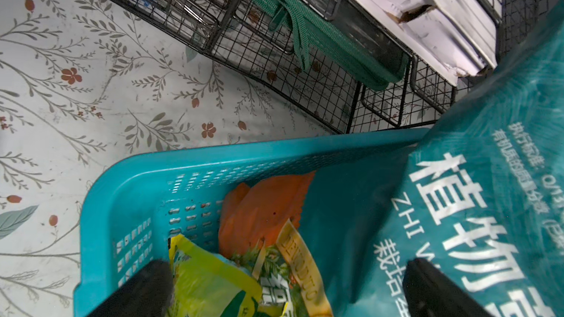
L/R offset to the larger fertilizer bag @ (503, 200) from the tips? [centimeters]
right 10 cm

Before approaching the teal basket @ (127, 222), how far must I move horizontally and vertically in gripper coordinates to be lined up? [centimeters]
left 11 cm, down 4 cm

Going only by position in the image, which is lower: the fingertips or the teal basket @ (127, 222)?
the fingertips

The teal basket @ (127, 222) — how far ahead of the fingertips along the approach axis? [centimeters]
6 cm

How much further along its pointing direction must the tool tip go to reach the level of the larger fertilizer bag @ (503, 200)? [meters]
0.03 m

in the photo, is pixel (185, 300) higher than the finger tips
no

